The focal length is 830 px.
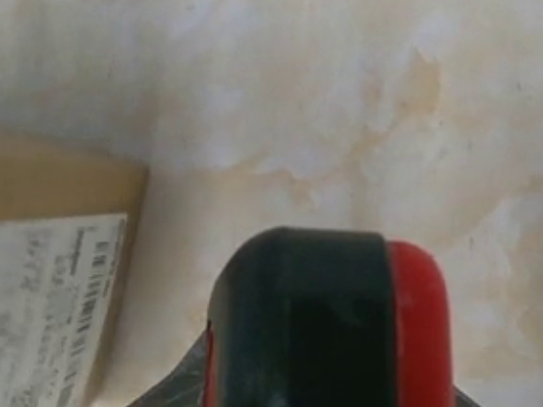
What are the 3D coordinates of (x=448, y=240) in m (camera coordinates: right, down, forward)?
(0.053, 0.011, 0.243)

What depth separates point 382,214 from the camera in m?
0.256

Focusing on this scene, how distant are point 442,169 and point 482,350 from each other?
5.4 centimetres

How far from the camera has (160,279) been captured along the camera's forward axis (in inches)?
12.14

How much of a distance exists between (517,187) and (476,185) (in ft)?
0.040

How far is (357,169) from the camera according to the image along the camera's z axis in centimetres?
26.3

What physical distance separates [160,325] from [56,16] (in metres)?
0.138

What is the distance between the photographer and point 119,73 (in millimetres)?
327

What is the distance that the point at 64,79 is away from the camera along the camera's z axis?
34.5 cm

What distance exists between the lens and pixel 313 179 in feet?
0.893

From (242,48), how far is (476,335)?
12.8 cm

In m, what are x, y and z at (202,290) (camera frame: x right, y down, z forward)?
(-0.024, 0.031, 0.296)

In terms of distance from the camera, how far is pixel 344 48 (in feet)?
0.879

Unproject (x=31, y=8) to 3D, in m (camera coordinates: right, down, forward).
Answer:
(-0.100, -0.082, 0.359)

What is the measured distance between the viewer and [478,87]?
0.240 meters

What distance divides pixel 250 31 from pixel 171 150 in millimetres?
53

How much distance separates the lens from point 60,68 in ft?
1.137
